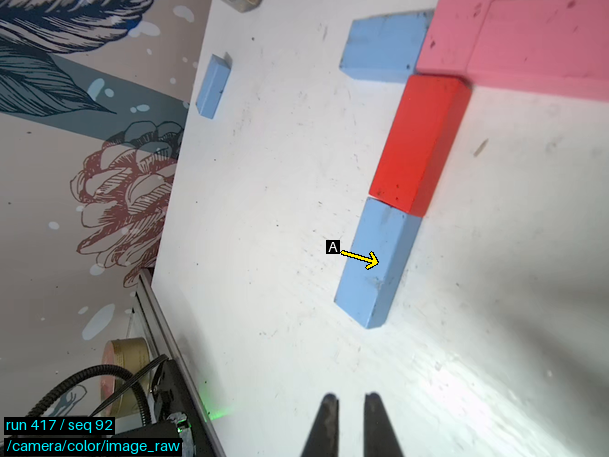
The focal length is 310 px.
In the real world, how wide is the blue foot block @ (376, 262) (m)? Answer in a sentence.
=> The span of the blue foot block @ (376, 262) from edge to edge is 0.031 meters.
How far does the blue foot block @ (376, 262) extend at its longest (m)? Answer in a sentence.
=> The span of the blue foot block @ (376, 262) along its longest direction is 0.059 meters.
